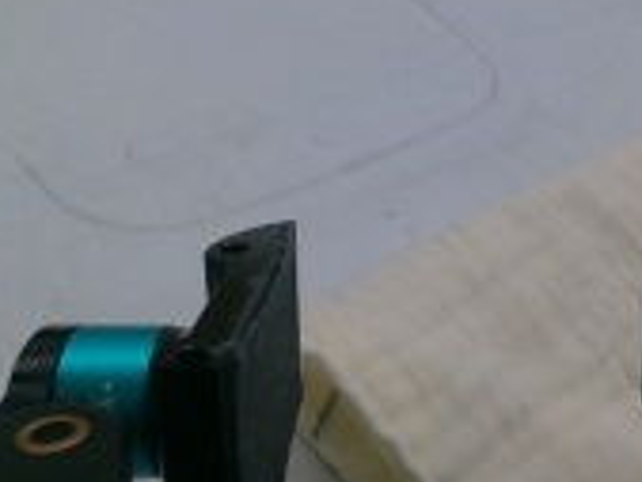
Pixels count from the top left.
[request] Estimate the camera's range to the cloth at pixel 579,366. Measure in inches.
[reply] 7.0 in.
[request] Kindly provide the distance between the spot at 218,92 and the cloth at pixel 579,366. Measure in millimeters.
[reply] 120 mm.
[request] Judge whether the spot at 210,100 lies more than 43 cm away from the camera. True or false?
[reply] False.
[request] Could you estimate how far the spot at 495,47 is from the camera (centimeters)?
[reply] 26.8 cm.
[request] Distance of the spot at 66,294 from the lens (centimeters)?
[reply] 17.2 cm.
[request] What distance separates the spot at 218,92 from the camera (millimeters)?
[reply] 227 mm.
